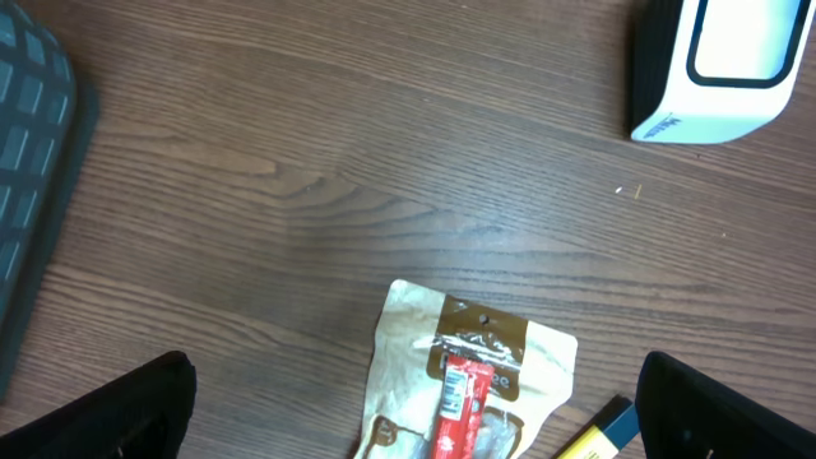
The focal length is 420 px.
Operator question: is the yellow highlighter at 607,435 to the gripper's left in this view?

nope

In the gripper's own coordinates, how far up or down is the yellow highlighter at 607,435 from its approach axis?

down by 8.1in

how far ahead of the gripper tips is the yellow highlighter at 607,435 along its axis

about 5.6in

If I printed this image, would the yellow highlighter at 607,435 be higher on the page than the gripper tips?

nope

